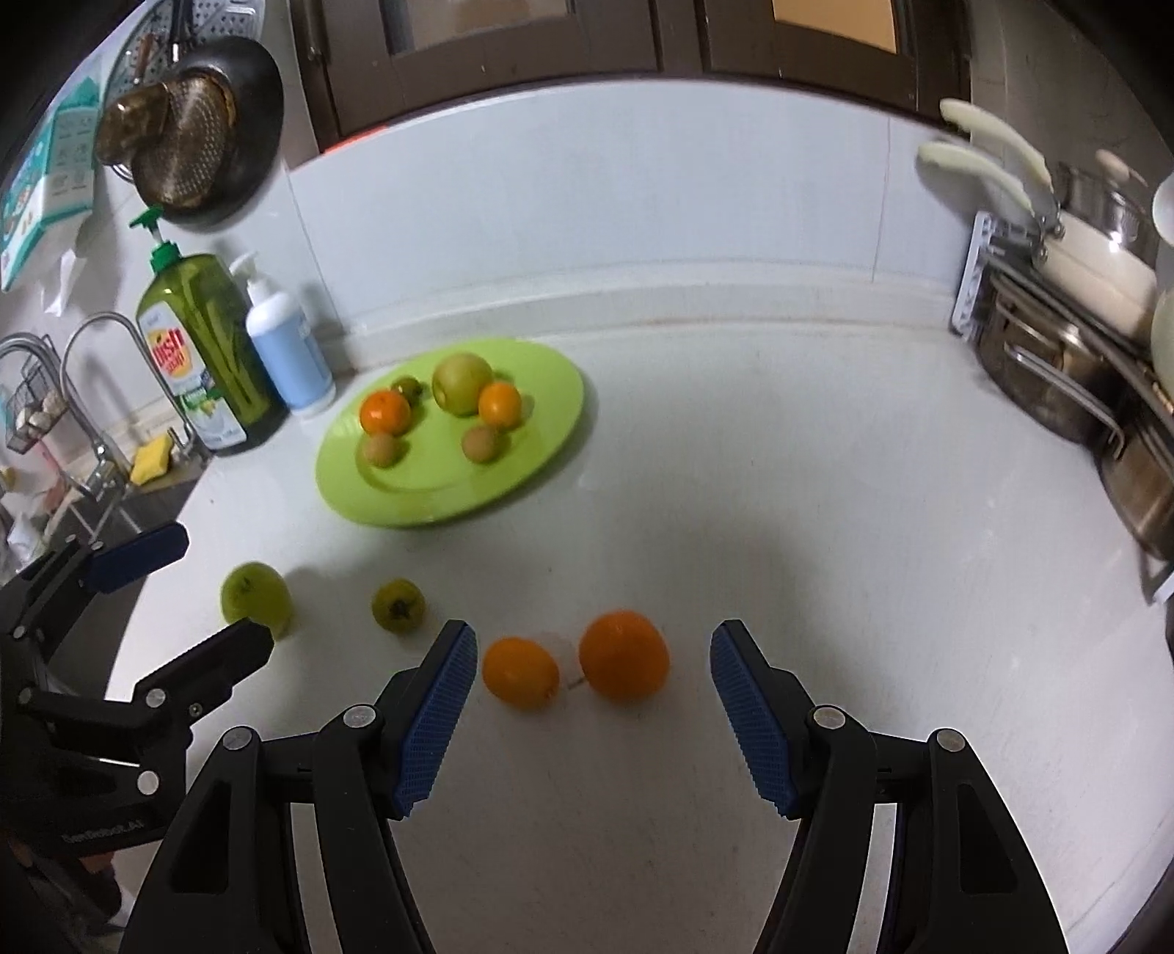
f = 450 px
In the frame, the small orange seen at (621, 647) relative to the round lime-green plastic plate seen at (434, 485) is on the right.
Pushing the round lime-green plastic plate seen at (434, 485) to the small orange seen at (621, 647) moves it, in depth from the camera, closer
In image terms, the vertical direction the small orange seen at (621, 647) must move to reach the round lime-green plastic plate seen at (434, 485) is up.
